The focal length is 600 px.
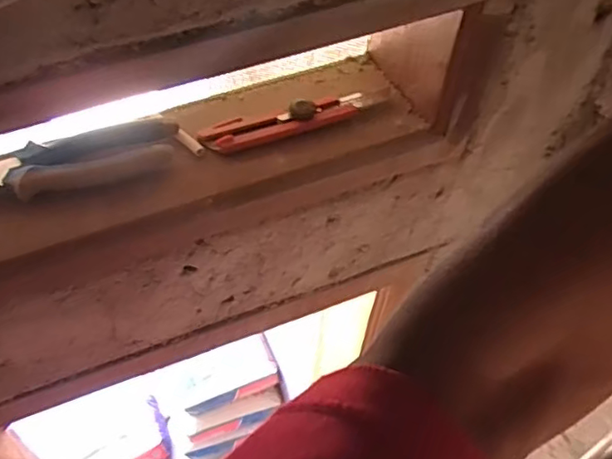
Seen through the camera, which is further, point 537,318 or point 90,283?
point 90,283

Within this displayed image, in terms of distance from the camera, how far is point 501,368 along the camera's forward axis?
7.73 inches

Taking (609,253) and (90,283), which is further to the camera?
(90,283)

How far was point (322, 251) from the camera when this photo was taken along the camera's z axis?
58.9cm

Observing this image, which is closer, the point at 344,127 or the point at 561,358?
the point at 561,358

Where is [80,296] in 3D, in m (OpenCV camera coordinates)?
(-0.186, 0.056, 0.473)

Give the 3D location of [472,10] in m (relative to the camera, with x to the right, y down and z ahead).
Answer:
(0.115, -0.155, 0.436)

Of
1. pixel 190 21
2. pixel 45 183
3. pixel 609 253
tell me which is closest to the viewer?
pixel 609 253

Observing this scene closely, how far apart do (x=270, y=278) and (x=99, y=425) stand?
616mm

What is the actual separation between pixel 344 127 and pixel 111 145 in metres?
0.20

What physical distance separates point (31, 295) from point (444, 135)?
0.37 m

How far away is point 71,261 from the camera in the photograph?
1.449 feet

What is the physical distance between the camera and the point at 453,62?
18.50 inches

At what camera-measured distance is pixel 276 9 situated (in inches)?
13.65

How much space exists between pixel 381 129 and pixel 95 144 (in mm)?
239

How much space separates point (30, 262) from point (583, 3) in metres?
0.47

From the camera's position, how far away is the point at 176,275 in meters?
0.51

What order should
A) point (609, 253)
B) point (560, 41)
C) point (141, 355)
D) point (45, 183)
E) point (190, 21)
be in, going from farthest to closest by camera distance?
1. point (141, 355)
2. point (560, 41)
3. point (45, 183)
4. point (190, 21)
5. point (609, 253)

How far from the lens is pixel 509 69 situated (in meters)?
0.50

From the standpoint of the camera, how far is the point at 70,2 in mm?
282

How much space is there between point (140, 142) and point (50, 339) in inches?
7.62

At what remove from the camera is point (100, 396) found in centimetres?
99.3

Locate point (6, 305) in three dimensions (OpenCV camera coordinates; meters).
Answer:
(-0.236, 0.061, 0.446)
